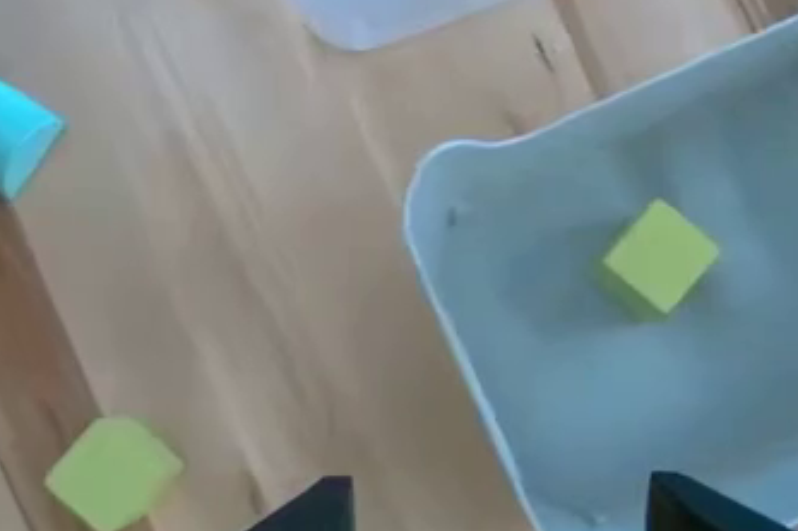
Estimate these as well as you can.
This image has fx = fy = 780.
Query: What's the grasp width for the yellow-green cube?
a. 35mm
b. 17mm
c. 76mm
Result: a
Query: How far is the yellow-green cube from where the picture was taken?
a. 569mm
b. 273mm
Result: b
